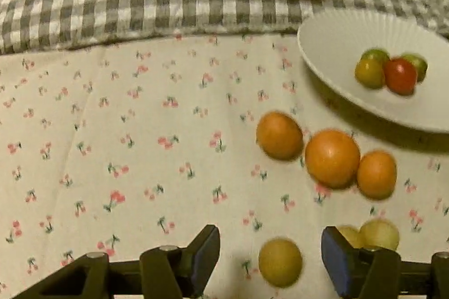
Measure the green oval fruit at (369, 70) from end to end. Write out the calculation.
True size ≈ 3.0 cm
Edges: (369, 58), (369, 88)
Size in pixels = 88 - 58 = 30 px
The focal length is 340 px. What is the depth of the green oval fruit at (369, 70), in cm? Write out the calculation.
Distance = focal length * true size / size in pixels = 340 * 3.0 / 30 = 34.0 cm
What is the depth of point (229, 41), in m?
0.362
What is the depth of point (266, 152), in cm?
25.6
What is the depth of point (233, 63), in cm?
33.6
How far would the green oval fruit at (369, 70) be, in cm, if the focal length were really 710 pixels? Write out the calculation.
Distance = focal length * true size / size in pixels = 710 * 3.0 / 30 = 71.0 cm
